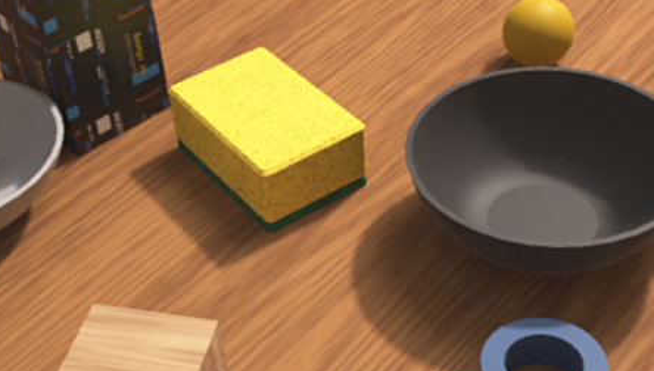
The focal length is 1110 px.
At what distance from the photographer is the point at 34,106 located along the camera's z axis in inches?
23.24

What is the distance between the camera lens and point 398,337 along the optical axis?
0.492 m

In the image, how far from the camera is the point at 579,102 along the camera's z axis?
56.2 centimetres

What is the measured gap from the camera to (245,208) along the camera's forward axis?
561 millimetres

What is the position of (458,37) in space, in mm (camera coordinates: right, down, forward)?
(79, -88, 674)

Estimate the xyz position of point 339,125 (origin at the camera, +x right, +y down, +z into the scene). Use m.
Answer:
(0.006, -0.029, 0.548)

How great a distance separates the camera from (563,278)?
515mm

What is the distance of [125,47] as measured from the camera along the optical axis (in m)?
0.594

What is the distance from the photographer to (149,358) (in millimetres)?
420

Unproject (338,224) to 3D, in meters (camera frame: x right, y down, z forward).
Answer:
(0.005, 0.019, 0.552)

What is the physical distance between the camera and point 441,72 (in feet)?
2.123

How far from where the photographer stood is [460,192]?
0.550m

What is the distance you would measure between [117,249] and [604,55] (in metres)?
0.303
